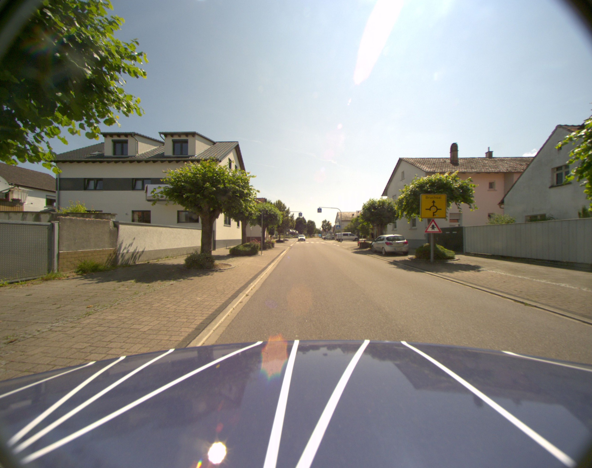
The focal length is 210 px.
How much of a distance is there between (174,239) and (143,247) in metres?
2.40

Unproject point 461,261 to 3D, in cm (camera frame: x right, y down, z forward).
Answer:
(871, 132, 1105)

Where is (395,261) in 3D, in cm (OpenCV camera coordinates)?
(578, 147, 1223)

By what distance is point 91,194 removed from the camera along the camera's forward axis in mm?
18125

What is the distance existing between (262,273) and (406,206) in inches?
372

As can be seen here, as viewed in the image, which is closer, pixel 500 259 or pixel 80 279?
pixel 80 279

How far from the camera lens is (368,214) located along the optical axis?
63.4ft

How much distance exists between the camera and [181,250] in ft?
41.9

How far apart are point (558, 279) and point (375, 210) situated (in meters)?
12.6

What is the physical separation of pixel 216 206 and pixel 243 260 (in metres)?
4.81

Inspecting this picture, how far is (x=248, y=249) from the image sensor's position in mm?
14171

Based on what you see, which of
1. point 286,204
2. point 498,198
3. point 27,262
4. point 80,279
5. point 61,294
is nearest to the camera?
point 61,294

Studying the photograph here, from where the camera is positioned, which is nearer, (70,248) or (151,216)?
(70,248)

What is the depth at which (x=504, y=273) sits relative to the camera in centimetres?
807

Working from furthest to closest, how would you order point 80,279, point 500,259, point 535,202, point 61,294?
point 535,202
point 500,259
point 80,279
point 61,294

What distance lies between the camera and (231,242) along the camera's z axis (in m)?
21.7

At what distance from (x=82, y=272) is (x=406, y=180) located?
2458 cm

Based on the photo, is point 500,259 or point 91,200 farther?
point 91,200

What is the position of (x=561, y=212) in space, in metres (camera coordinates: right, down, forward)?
(13.80, -1.26, 10.85)

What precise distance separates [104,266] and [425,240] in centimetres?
2123

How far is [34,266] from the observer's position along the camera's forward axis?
5831mm

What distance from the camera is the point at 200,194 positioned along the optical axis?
321 inches

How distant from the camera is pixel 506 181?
17.8 m
